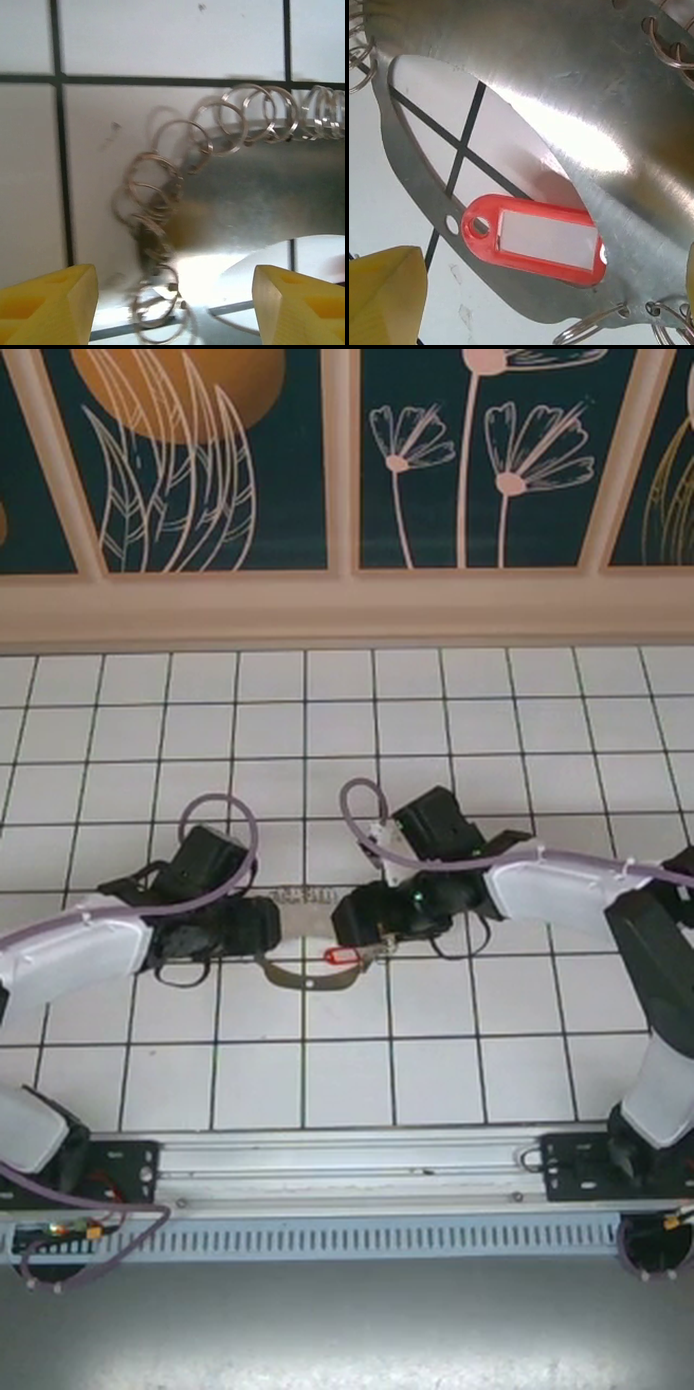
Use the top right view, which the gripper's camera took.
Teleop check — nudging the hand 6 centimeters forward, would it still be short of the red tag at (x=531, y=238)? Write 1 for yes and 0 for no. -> 0
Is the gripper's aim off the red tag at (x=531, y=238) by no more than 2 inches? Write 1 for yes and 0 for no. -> 1
